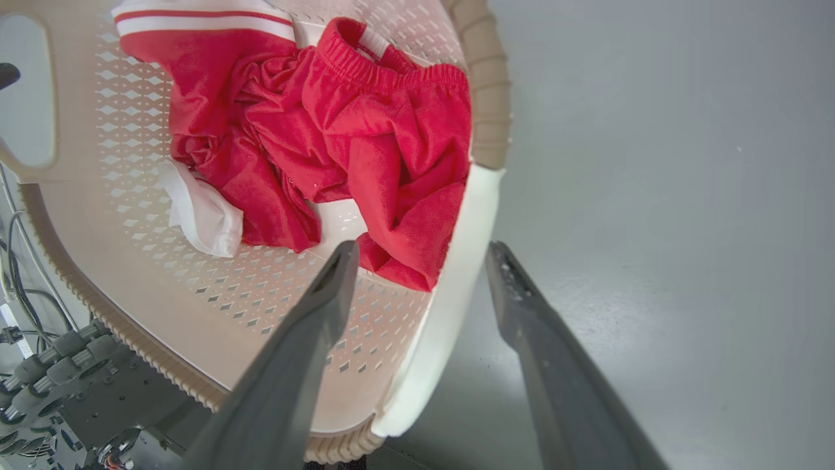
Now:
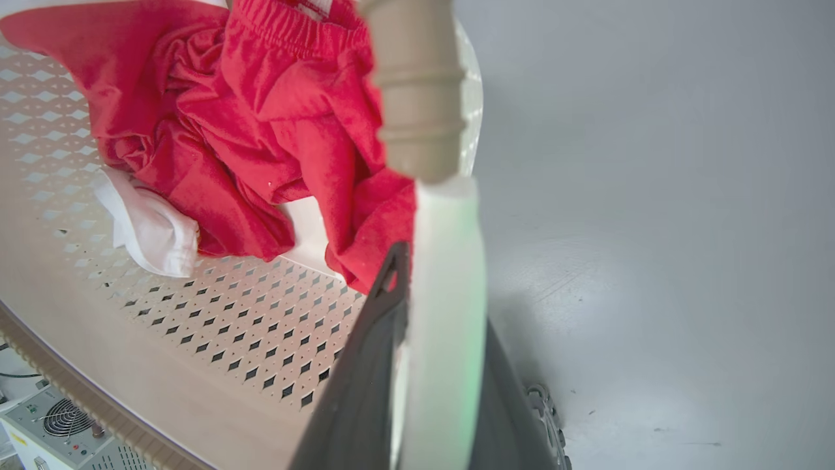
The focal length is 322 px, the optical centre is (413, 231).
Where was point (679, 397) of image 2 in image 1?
out of view
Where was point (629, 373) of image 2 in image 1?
out of view
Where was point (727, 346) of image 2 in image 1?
out of view
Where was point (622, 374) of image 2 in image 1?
out of view
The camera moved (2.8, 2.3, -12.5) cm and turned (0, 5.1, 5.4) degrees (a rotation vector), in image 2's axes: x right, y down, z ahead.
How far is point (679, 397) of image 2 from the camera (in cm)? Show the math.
In image 1: out of view, so can't triangulate
Depth ≈ 32.9 cm
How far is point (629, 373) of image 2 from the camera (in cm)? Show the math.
In image 1: out of view, so can't triangulate
Depth ≈ 33.5 cm
